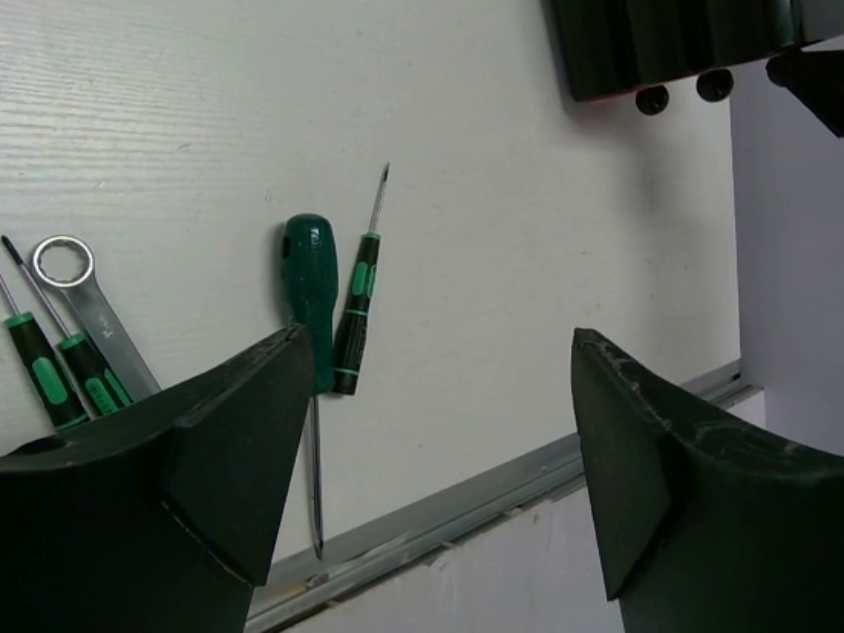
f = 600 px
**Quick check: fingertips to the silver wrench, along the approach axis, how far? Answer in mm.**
75 mm

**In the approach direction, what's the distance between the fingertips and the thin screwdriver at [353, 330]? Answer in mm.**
115 mm

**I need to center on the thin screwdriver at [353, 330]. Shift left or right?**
Left

